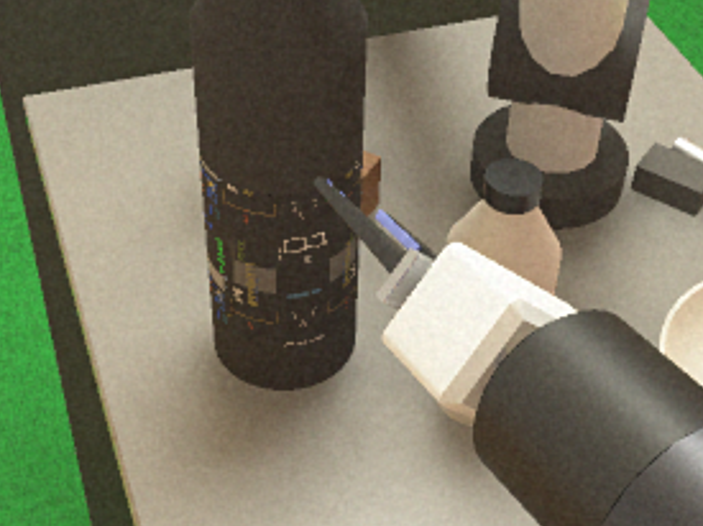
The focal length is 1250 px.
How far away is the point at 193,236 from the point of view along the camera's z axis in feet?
2.773

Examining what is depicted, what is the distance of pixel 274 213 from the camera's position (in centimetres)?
65.1

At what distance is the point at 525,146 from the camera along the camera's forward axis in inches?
33.24

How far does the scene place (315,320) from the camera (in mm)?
714

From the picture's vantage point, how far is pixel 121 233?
0.845 meters

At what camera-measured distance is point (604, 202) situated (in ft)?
2.795

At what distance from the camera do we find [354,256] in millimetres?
711

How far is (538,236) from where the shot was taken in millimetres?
650

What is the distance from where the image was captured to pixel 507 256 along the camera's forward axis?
647mm
